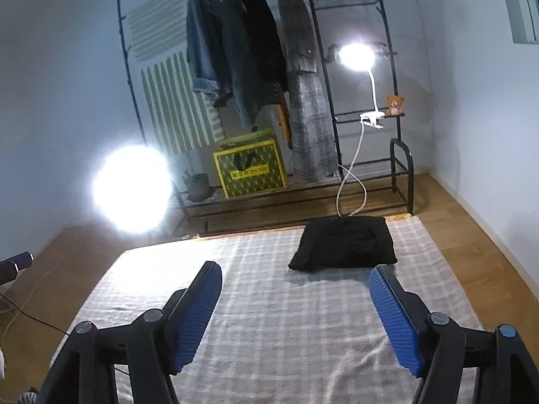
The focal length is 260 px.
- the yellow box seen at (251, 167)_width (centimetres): 32.4
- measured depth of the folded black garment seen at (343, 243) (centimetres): 62.4
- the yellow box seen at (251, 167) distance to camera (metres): 1.251
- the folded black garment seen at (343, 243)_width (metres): 0.239
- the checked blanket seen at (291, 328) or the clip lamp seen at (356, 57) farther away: clip lamp
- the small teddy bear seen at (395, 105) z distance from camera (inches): 44.1
